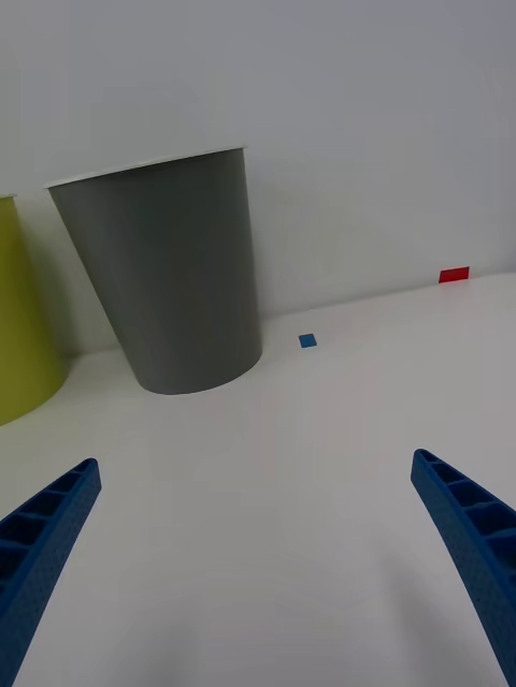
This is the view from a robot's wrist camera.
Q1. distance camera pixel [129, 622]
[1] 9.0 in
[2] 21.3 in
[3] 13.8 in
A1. [1] 9.0 in

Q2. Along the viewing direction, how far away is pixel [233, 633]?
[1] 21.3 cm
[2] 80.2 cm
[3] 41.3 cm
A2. [1] 21.3 cm

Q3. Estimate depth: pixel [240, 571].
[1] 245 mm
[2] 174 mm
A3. [1] 245 mm

